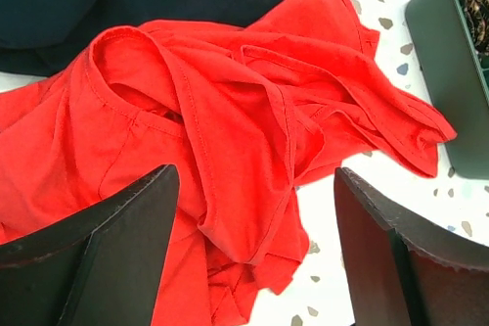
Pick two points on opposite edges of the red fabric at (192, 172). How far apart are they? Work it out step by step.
Real size ≈ 24.8 cm
Edges: (93, 43), (282, 289)
Apparent size = √((282 − 93)² + (289 − 43)²) = 310 px
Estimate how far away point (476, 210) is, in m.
0.43
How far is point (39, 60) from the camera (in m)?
0.28
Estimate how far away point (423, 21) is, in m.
0.42
